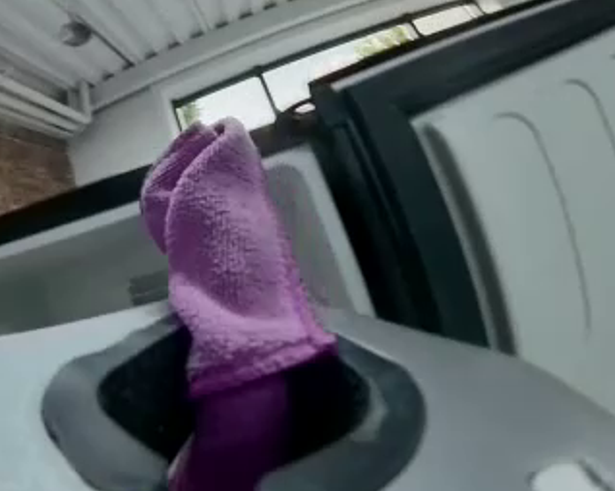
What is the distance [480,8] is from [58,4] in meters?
3.96

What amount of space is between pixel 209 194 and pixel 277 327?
4.5cm

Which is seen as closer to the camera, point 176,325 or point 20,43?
point 176,325

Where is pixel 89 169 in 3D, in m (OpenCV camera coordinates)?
(-1.963, -0.601, 2.112)

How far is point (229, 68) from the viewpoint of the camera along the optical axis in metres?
2.19

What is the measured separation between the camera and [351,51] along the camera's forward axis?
97.93 inches

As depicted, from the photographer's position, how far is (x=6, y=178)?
4.367 ft

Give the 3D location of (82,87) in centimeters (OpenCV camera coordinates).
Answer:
(-194.4, -129.0, 177.6)

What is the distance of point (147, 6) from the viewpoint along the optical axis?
132.8 centimetres

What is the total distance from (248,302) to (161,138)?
101.58 inches

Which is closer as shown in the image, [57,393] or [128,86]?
[57,393]

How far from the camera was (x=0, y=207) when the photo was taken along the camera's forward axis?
1.28m

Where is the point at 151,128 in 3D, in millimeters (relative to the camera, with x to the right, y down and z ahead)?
(-1342, -977, 2139)

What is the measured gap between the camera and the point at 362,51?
250.3cm

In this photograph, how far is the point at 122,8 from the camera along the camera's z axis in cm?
123.2

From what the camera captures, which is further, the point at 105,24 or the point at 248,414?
the point at 105,24

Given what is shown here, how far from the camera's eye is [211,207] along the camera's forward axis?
0.281ft

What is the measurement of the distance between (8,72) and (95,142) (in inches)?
39.83

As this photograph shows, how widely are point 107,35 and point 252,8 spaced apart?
48.26 inches

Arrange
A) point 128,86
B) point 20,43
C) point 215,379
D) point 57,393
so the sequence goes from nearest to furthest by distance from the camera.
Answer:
point 57,393 → point 215,379 → point 20,43 → point 128,86

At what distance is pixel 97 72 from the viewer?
68.66 inches

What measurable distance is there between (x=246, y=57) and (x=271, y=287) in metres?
2.65

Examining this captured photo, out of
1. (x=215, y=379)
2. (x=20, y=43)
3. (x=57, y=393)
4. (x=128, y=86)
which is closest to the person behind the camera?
(x=57, y=393)
